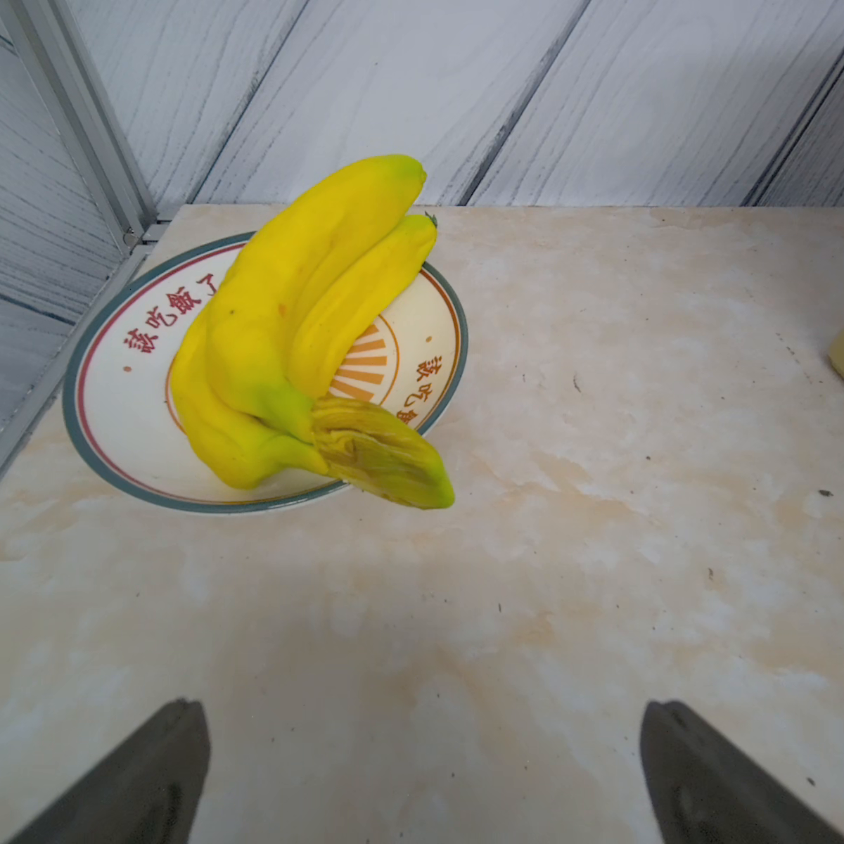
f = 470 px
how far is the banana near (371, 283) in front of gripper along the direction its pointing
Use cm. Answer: Approximately 18.9 centimetres.
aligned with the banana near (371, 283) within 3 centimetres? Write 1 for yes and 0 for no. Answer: 0
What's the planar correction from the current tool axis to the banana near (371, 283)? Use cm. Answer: It's 1.9 centimetres left and 4.9 centimetres up.
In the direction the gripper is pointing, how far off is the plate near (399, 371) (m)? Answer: About 0.175 metres along the axis.
